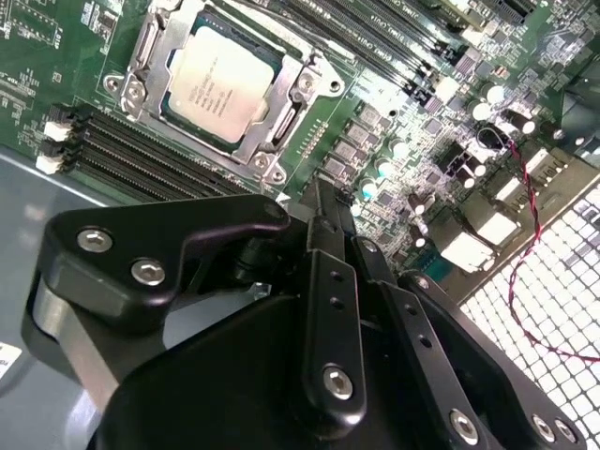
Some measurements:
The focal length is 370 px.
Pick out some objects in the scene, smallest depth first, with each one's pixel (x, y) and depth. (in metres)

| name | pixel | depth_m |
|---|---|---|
| white metal mesh | [558, 287] | 0.156 |
| black memory slot | [379, 22] | 0.163 |
| black memory slot | [332, 21] | 0.164 |
| green motherboard | [418, 101] | 0.170 |
| cylindrical capacitor | [494, 94] | 0.172 |
| cylindrical capacitor | [525, 125] | 0.175 |
| cylindrical capacitor | [480, 111] | 0.176 |
| cylindrical capacitor | [549, 129] | 0.179 |
| cylindrical capacitor | [489, 136] | 0.180 |
| cylindrical capacitor | [476, 167] | 0.187 |
| cylindrical capacitor | [399, 148] | 0.187 |
| cylindrical capacitor | [383, 166] | 0.192 |
| cylindrical capacitor | [463, 175] | 0.193 |
| black memory slot | [98, 142] | 0.194 |
| black memory slot | [148, 148] | 0.196 |
| cylindrical capacitor | [368, 187] | 0.198 |
| cylindrical capacitor | [415, 203] | 0.201 |
| black memory slot | [107, 176] | 0.204 |
| black memory slot | [145, 184] | 0.208 |
| cylindrical capacitor | [419, 240] | 0.209 |

